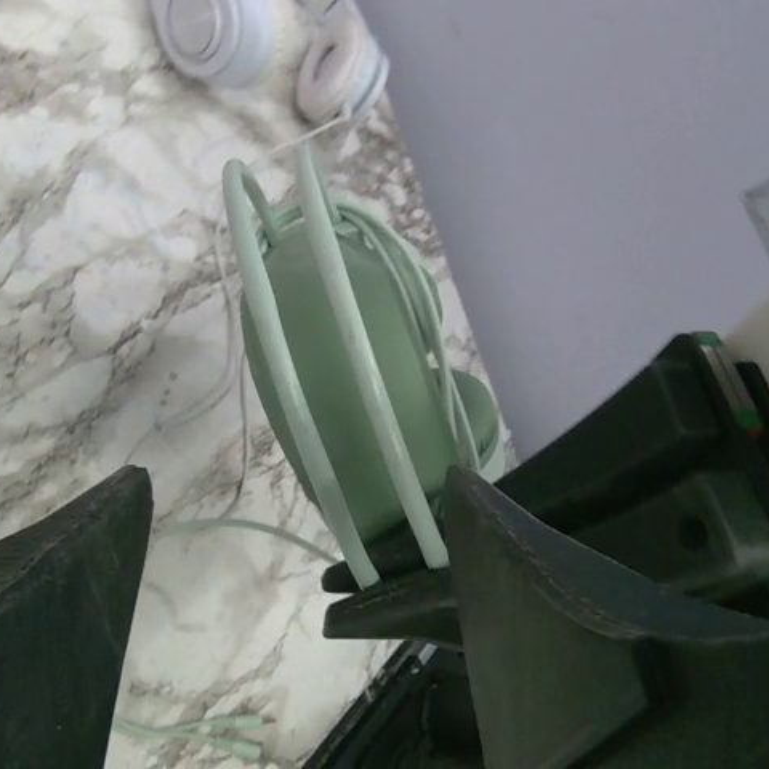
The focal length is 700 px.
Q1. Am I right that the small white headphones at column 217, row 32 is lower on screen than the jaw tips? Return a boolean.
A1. False.

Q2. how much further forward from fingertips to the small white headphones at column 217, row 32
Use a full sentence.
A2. The axial distance from the jaws to the small white headphones at column 217, row 32 is 38.3cm.

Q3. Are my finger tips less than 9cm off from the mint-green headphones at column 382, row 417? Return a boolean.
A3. true

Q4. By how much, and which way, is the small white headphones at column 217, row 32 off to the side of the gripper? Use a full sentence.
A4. The arm's lateral step to align the jaws with the small white headphones at column 217, row 32 is 6.3cm to the left.

